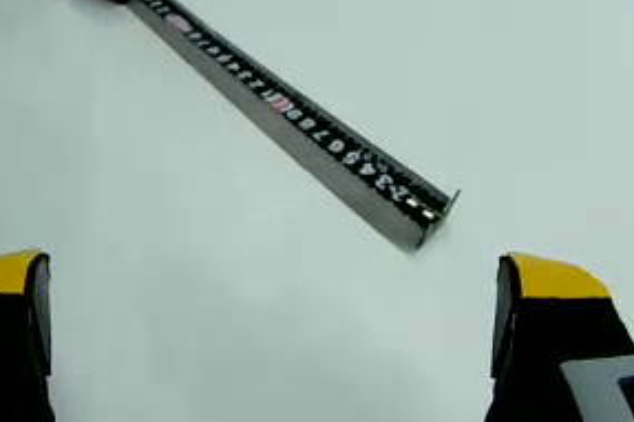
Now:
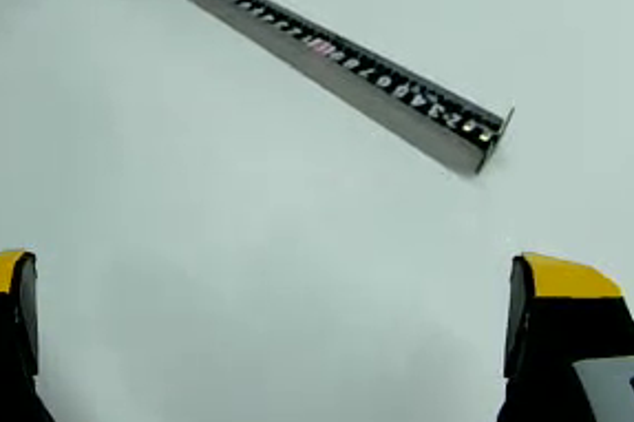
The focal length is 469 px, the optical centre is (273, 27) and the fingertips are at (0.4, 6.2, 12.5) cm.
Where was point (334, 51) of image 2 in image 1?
[292, 109]
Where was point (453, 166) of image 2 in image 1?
[395, 240]
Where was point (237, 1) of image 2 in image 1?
[206, 45]
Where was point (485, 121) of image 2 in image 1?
[431, 197]
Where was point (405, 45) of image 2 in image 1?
[367, 104]
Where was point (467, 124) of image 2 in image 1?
[412, 199]
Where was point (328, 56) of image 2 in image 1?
[284, 114]
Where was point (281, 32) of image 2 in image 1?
[244, 83]
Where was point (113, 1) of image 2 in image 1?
[92, 29]
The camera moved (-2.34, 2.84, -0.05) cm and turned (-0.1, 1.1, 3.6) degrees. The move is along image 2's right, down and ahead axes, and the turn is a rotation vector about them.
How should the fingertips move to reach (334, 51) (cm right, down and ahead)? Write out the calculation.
Match in image 1: (292, 109)
Lens distortion: small
With the camera's turn undone = (292, 109) rotated by (0.1, -1.1, -3.6) degrees = (288, 107)
Shift in y = 107 − 51 = 56 px
Pixels from centre = 107 − 27 = 80 px
Depth = (focal length × move down − pixels from centre × move ahead) / shift = (469 × 2.84 − 80 × (-0.05)) / 56 = (1331.96 − (-4)) / 56 = 1335.96 / 56 = 23.9 cm
Right of the camera = (x − centre x) × depth / focal length = (334 − 273) × 23.9 / 469 = 3.1 cm
Down from the camera = (y − centre y) × depth / focal length = (51 − 27) × 23.9 / 469 = 1.2 cm
From the fingertips = (right, down, depth) − fingertips = (3.1, 1.2, 23.9) − (0.4, 6.2, 12.5) = (2.7, -5.0, 11.4) cm
Between the fingers? no
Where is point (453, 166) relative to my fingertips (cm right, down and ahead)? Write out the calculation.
Match in image 1: (395, 240)
Lens distortion: too large to triangulate
Estimated depth ≈ 18.7 cm
Right of the camera ≈ 7.9 cm
Down from the camera ≈ 6.1 cm
From the fingertips = (right, down, depth) − fingertips = (7.9, 6.1, 18.7) − (0.4, 6.2, 12.5) = (7.5, -0.1, 6.2) cm
Between the fingers? no
